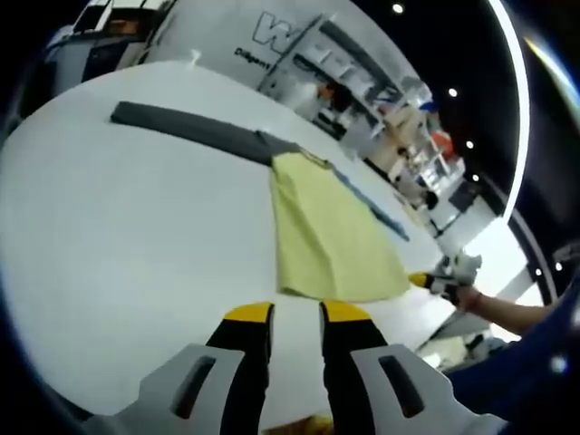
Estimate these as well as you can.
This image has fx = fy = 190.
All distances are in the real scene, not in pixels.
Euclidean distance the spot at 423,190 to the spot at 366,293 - 2669mm
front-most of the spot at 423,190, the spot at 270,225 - the spot at 270,225
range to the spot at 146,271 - 114mm
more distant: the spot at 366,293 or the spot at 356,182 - the spot at 356,182
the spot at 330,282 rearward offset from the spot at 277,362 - 104mm
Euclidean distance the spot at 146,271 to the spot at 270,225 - 159mm
